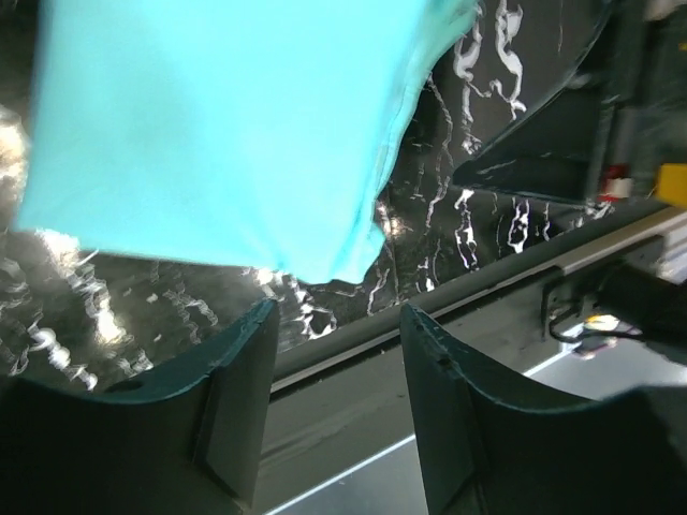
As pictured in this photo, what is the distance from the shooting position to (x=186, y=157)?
0.223 m

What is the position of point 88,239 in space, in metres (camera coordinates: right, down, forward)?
(-0.134, -0.011, 0.216)

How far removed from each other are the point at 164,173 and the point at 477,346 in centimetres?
33.9

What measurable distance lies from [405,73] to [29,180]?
8.64 inches

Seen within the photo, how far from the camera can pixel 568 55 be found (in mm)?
346

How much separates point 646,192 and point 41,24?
1.001 ft

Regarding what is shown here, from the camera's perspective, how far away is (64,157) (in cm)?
20.1

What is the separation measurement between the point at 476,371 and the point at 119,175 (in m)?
0.201

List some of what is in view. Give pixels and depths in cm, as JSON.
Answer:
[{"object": "teal shirt", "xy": [225, 118], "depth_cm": 22.6}]

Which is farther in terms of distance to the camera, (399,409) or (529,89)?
(399,409)

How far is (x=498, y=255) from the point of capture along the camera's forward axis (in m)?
0.398

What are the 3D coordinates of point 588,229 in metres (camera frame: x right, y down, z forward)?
(0.263, -0.035, 0.449)

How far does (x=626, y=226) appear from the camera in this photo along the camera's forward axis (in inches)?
18.90

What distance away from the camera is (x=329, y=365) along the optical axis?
0.358 metres

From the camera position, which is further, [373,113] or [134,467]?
[373,113]

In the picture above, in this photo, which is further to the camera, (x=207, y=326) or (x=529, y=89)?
(x=529, y=89)

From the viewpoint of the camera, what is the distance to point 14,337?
0.242 meters

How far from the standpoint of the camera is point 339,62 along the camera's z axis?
242 mm
